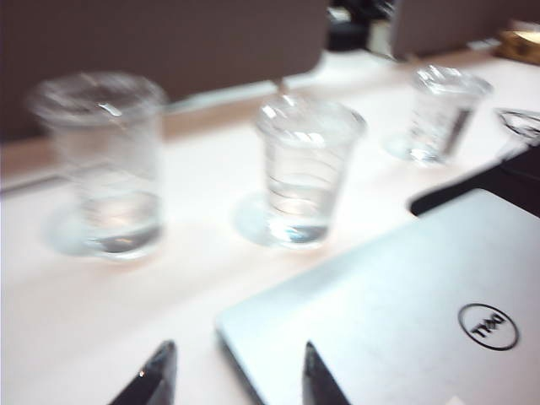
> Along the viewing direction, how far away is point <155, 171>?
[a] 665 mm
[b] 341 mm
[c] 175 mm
b
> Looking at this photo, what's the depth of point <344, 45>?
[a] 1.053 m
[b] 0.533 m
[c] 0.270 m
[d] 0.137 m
a
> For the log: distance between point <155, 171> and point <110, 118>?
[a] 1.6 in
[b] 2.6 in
b
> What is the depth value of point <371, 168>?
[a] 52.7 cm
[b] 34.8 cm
a
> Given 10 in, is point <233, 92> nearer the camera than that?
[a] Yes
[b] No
b
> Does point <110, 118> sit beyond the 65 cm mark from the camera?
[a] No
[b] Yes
a
